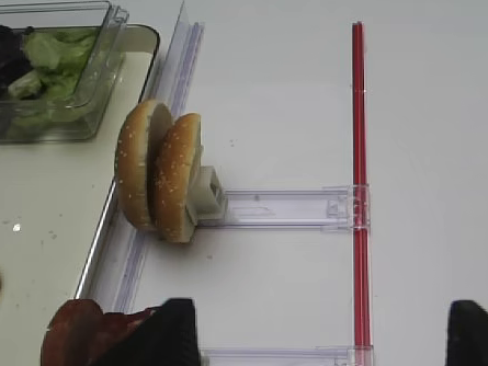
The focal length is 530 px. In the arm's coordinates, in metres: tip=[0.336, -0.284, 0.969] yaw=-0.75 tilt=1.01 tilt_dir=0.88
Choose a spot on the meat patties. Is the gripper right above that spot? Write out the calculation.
Meat patties: at (78, 340)
Where the gripper would land: below the picture
Gap right in the picture ≈ -0.146 m
Gap up in the picture ≈ 0.065 m
Picture right, in the arm's axes = (cos(yaw), sin(yaw)) = (cos(-0.75), sin(-0.75)) = (0.732, -0.682)
Picture up, in the arm's axes = (-sin(yaw), cos(yaw)) = (0.682, 0.732)
Move = gap right × picture right + gap up × picture up = -0.146 × (0.732, -0.682) + 0.065 × (0.682, 0.732) = (-0.063, 0.147) m
Goal = tip + move = (0.336, -0.284) + (-0.063, 0.147) = (0.273, -0.137) m
Distance to move = √((-0.063)² + 0.147²) = 0.160 m
Lined up (within 0.02 m)? 0.160 ≥ 0.02, so no
